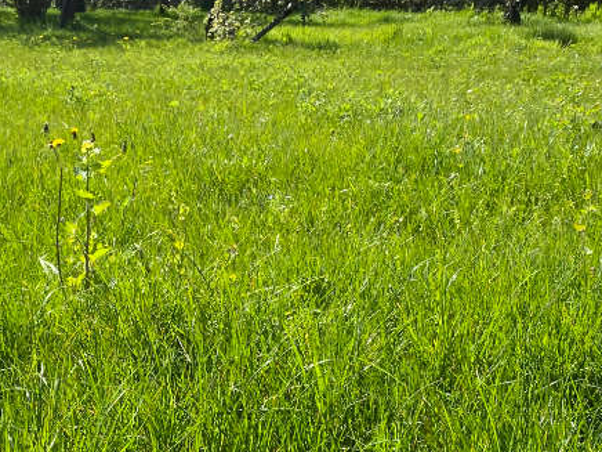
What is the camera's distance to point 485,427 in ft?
6.24

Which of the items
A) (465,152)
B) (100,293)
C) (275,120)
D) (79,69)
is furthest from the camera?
(79,69)

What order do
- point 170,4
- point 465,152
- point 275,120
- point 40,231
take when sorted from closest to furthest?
point 40,231 < point 465,152 < point 275,120 < point 170,4

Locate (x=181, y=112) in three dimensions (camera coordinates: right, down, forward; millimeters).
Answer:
(-964, -897, 7181)

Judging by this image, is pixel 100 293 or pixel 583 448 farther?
pixel 100 293

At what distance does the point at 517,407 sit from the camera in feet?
6.65

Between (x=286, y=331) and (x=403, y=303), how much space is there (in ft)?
1.59

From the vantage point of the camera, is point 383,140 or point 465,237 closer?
point 465,237

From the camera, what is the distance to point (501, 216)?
3.88m

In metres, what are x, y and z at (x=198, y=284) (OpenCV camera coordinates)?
(-0.31, 0.17, 2.65)

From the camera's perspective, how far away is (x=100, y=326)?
2.33 metres

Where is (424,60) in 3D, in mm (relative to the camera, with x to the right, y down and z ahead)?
(1738, -2376, 13927)

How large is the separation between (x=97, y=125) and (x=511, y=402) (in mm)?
4776

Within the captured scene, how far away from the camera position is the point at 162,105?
25.0ft

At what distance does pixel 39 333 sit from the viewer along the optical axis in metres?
2.32

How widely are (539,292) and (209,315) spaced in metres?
0.98

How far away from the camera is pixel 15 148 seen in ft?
17.0

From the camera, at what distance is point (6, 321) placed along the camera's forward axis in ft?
7.85

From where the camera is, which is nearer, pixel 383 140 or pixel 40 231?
pixel 40 231

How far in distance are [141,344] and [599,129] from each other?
4634 millimetres

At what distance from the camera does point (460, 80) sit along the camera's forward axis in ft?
34.8

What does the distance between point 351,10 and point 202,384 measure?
92.8 ft

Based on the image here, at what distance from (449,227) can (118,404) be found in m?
2.22
